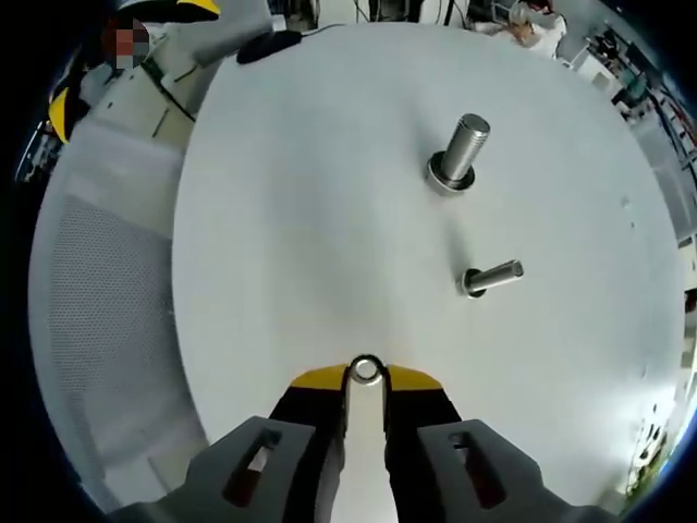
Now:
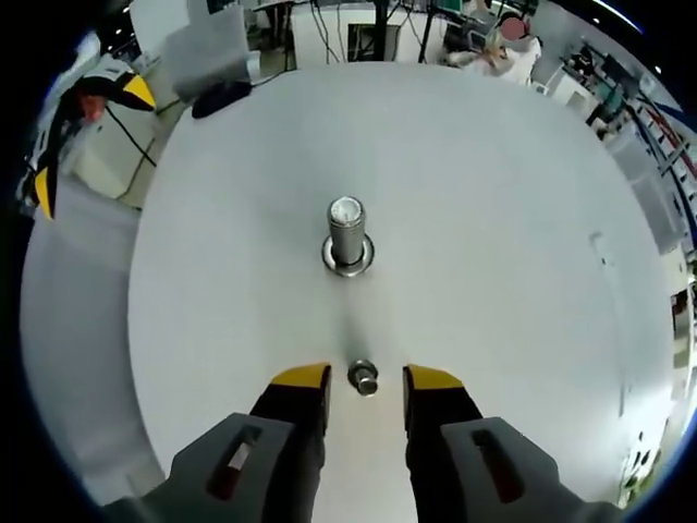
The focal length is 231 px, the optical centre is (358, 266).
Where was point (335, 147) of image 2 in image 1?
[411, 88]
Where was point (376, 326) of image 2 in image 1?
[476, 243]
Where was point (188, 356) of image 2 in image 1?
[263, 286]
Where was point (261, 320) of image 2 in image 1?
[363, 236]
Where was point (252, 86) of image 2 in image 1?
[302, 36]
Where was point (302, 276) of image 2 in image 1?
[403, 193]
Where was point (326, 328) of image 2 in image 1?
[432, 243]
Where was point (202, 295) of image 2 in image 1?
[283, 215]
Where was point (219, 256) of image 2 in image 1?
[303, 175]
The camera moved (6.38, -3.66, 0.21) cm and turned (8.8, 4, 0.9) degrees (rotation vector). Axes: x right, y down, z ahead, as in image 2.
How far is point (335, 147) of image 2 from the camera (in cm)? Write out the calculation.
In image 1: (411, 88)
Lens distortion: too large to triangulate
Depth by eye ≈ 21.9 cm
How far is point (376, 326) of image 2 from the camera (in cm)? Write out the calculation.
In image 1: (476, 243)
Lens distortion: too large to triangulate
Depth by eye ≈ 16.0 cm
